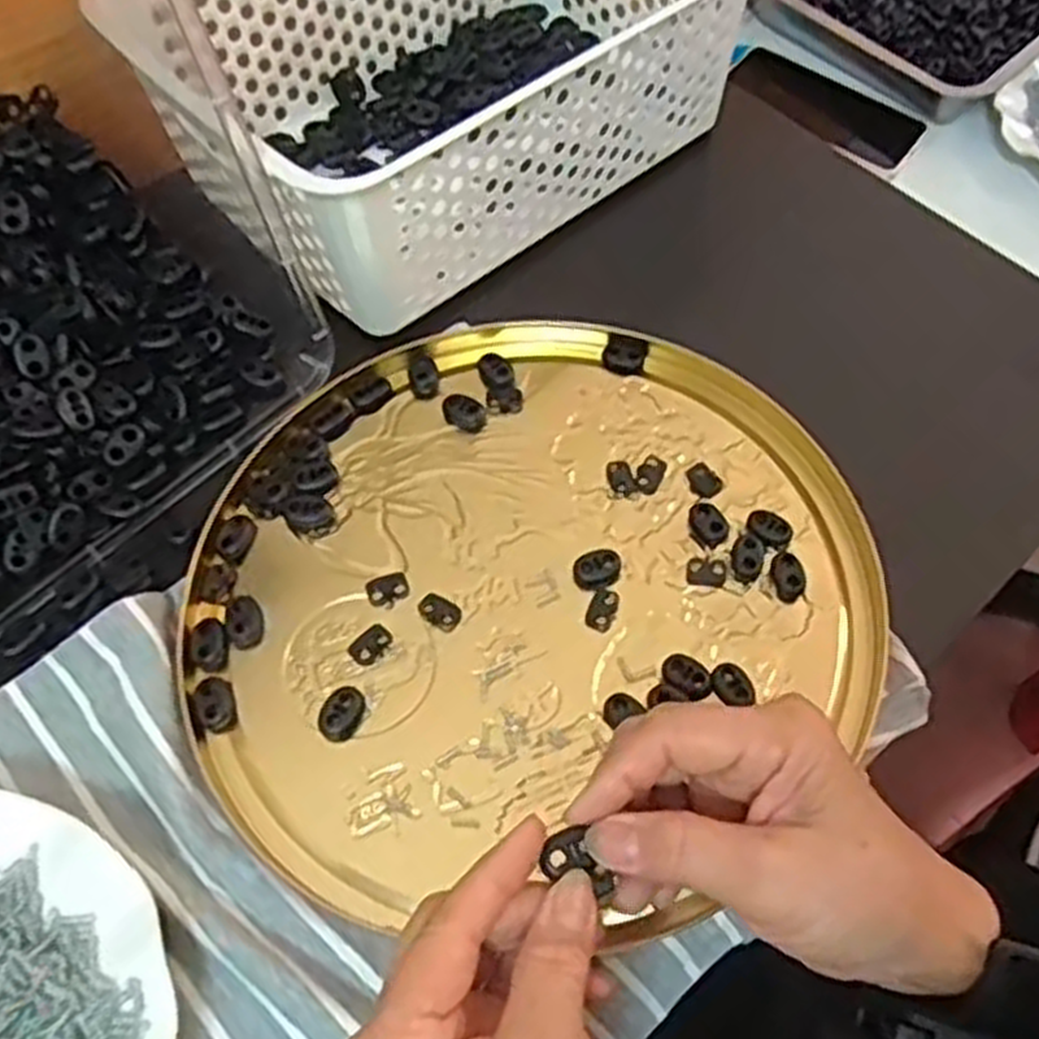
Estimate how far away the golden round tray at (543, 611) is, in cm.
44.2
